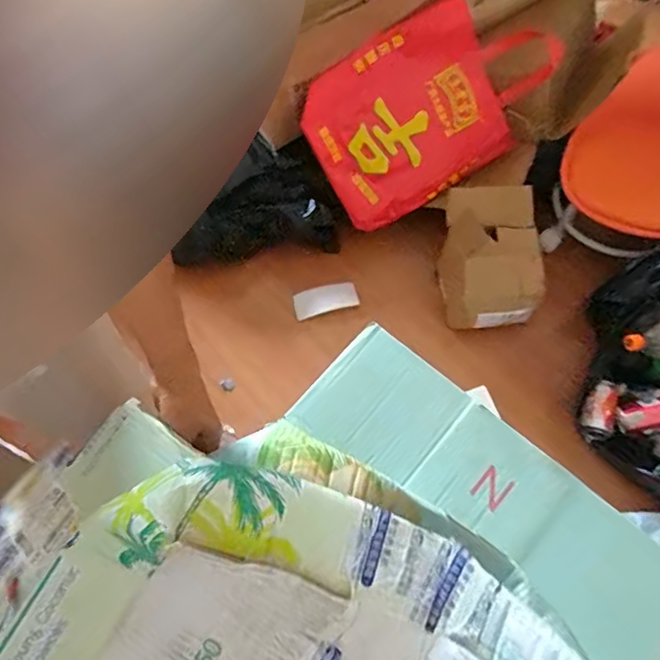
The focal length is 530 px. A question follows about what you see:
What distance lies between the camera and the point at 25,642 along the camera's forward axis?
1.327ft

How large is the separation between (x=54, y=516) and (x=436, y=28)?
1.149 metres

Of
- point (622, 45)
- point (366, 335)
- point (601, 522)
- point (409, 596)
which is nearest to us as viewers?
point (409, 596)

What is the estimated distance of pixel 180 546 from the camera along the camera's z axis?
0.368 m

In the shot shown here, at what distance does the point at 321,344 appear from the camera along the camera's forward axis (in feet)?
4.106

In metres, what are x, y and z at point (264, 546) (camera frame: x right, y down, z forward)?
(-0.050, 0.165, 0.396)

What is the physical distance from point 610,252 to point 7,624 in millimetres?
1222

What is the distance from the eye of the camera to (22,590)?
1.647ft

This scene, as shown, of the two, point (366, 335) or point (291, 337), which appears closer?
point (366, 335)

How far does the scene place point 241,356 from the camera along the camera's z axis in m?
1.217

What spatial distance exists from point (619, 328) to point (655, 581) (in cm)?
73.1

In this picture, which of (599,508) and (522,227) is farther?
(522,227)

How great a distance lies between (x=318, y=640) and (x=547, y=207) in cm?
111.2

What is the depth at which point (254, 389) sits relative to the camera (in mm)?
1181

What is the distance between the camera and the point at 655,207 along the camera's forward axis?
1113 mm

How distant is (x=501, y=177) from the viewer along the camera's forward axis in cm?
118.0

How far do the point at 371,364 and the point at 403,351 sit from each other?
41 mm

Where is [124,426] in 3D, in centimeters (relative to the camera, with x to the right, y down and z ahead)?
(-22.3, 10.5, 56.2)

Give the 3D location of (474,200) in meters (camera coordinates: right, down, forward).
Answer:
(0.324, -0.290, 1.198)

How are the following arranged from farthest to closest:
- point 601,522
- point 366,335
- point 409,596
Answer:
point 366,335
point 601,522
point 409,596

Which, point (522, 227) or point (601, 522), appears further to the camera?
point (522, 227)

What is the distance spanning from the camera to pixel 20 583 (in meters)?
0.507

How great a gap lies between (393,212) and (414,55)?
33.3 centimetres
